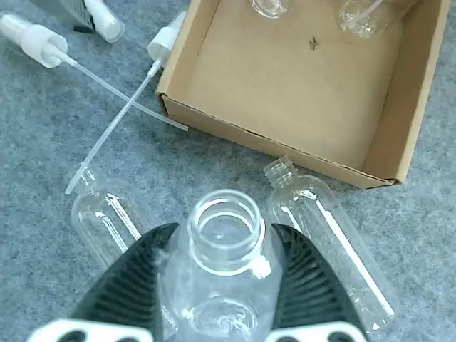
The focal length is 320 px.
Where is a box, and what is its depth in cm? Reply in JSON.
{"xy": [286, 78], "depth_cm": 23.6}
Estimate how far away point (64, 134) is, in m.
0.22
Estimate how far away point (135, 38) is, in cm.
23.3
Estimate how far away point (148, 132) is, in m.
0.22
